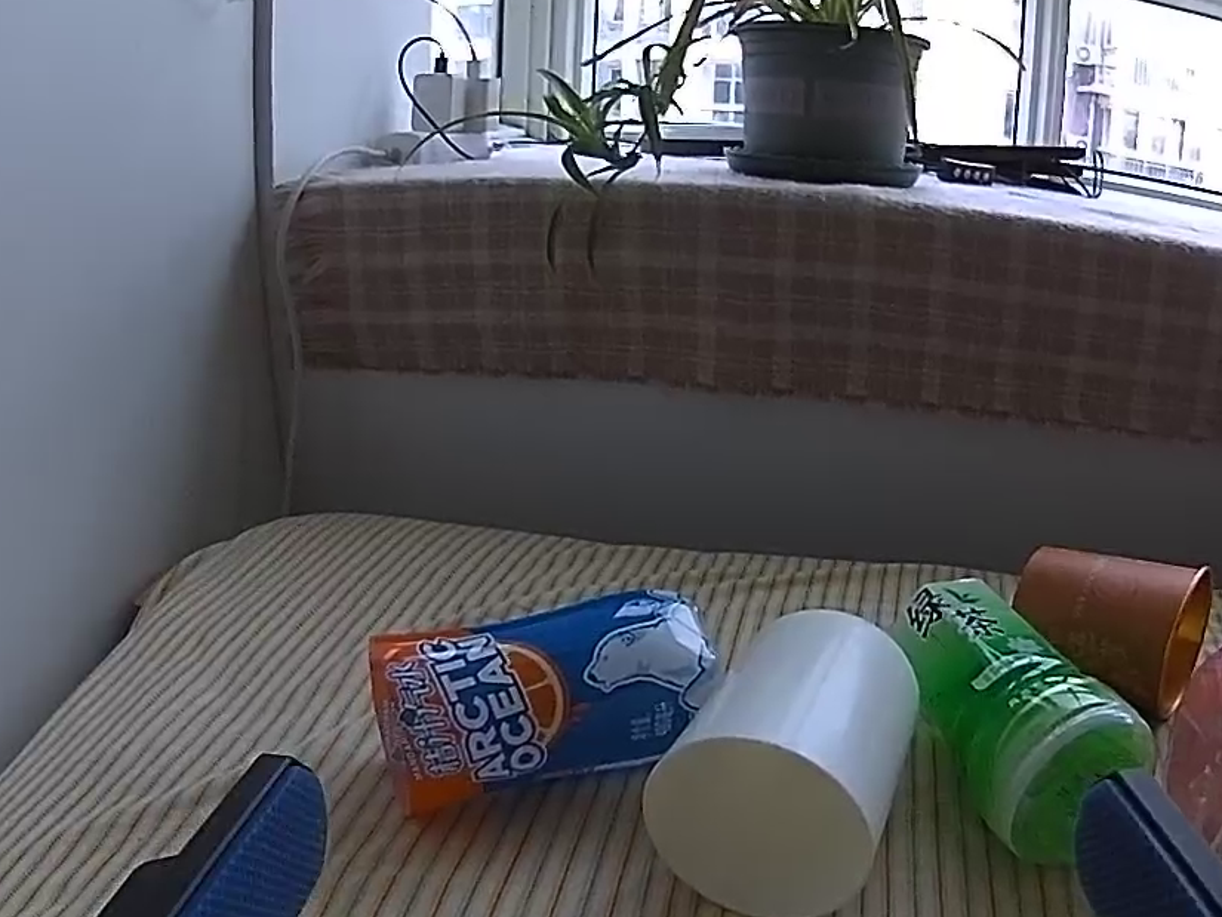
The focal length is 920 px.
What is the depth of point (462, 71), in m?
0.720
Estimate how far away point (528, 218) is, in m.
0.549
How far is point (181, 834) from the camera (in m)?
0.278
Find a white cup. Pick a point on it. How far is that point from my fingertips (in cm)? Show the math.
Where the fingertips would meet: at (692, 751), depth ≈ 13.1 cm
White cup: at (787, 769), depth ≈ 24.8 cm
Ahead = object depth − fingertip depth = 24.8 − 13.1 = 11.7 cm
Right of the fingertips ≈ 2.6 cm
Down from the fingertips ≈ 3.7 cm
Distance = √(ahead² + right² + down²) = √(11.7² + 2.6² + 3.7²) = 12.5 cm
